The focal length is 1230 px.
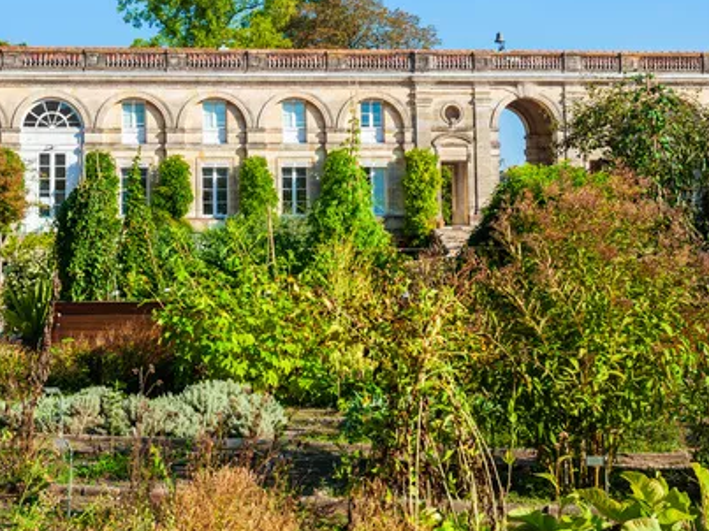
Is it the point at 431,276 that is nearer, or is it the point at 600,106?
the point at 431,276

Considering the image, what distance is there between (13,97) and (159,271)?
2260cm

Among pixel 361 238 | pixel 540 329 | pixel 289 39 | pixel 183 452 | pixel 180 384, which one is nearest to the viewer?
pixel 540 329

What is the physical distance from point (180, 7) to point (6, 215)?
44.8 ft

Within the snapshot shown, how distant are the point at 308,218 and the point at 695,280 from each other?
9.31 m

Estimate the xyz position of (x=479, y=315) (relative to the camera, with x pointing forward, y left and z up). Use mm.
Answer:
(7242, -718, -289)

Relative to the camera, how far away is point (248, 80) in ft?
116

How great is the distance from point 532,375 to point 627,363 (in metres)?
0.52

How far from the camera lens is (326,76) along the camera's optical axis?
35593 mm

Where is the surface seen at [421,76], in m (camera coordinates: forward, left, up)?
(36.07, -1.93, 5.51)

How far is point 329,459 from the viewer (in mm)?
8602

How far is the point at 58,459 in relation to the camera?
7885 mm

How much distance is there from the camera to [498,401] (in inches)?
286

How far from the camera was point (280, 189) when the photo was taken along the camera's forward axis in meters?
35.7

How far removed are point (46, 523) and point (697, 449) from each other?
4039 mm

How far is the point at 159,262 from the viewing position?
1443 cm

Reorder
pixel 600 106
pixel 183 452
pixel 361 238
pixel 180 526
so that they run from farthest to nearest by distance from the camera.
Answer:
pixel 600 106 > pixel 361 238 > pixel 183 452 > pixel 180 526

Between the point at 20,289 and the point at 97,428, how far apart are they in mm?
5752

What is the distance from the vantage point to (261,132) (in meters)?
35.5

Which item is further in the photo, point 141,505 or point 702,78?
point 702,78

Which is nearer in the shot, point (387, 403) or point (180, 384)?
point (387, 403)

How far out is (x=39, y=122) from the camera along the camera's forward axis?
3441 centimetres

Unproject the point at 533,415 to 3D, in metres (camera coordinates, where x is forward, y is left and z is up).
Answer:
(7.17, -1.02, -0.86)
